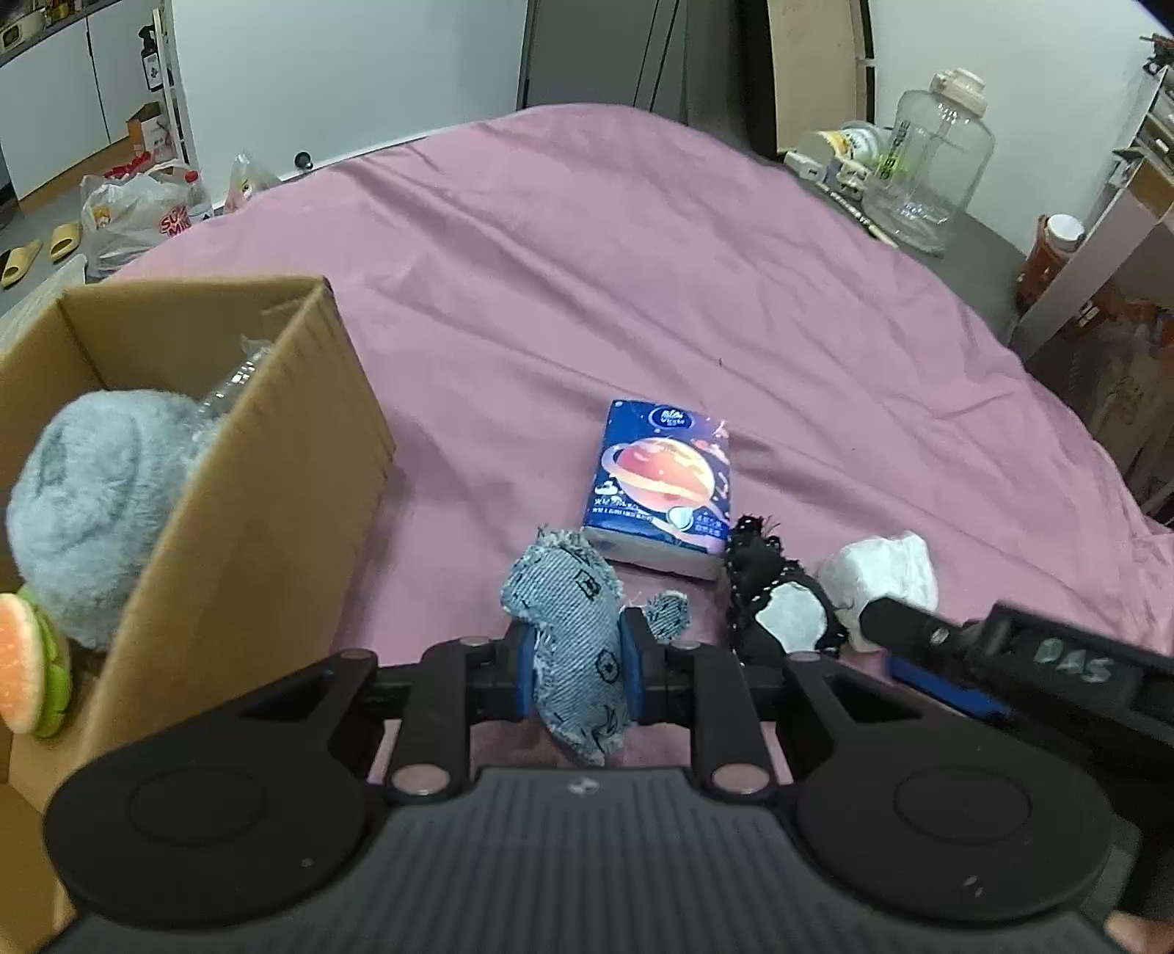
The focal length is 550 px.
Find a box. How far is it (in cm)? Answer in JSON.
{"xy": [234, 604], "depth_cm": 10.4}
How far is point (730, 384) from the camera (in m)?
0.255
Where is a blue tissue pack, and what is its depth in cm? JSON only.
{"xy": [658, 508], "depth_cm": 18.1}
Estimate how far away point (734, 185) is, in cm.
37.9
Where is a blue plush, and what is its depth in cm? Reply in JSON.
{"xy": [560, 584], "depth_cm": 13.3}
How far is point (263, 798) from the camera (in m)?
0.050
